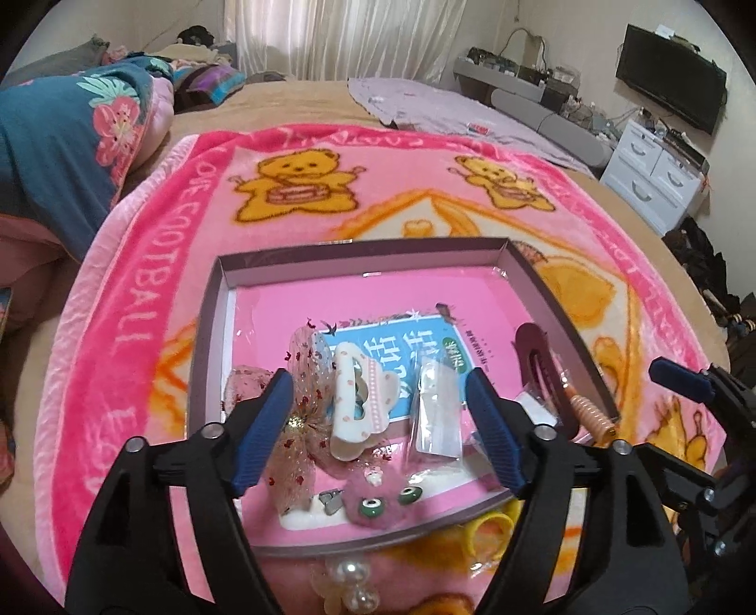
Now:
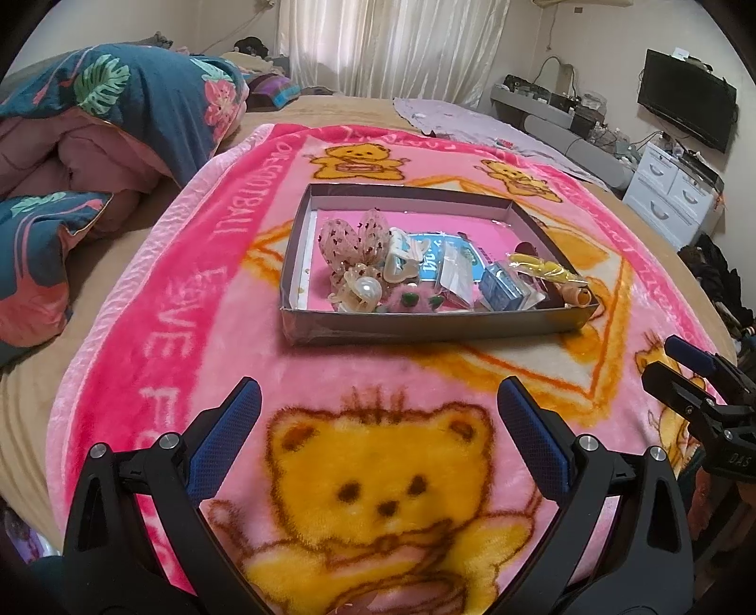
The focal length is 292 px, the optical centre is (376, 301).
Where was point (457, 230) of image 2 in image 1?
[435, 301]
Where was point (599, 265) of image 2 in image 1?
[608, 309]
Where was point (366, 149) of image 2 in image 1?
[309, 158]
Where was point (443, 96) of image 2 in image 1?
[402, 72]
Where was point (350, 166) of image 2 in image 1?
[286, 191]
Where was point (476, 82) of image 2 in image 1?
[438, 55]
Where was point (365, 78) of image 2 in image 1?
[318, 58]
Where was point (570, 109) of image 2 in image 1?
[540, 82]
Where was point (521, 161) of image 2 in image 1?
[500, 151]
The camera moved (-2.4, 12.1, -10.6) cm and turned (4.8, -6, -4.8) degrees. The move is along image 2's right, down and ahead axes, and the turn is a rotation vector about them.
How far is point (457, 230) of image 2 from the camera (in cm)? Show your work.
In image 1: (435, 301)
Lens distortion: small
Without the rotation = (435, 301) rotated by (-4.8, 6, 4.8) degrees = (467, 332)
Shift in y = 332 - 230 = 102 px
Pixels from centre = 332 - 301 = 31 px
Depth = (focal length * move down - pixels from centre * move ahead) / shift = (292 * 12.1 - 31 * (-10.6)) / 102 = (3533.2 - (-328.6)) / 102 = 3861.8 / 102 = 37.9 cm
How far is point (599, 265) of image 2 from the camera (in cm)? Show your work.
In image 1: (608, 309)
Lens distortion: too large to triangulate
Depth ≈ 37.0 cm
